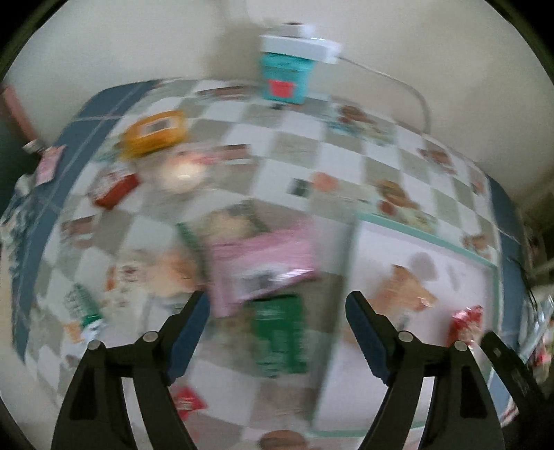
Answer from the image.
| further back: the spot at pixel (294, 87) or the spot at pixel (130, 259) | spot at pixel (294, 87) |
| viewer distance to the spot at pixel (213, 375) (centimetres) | 17.2 |
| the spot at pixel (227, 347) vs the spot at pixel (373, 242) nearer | spot at pixel (227, 347) |
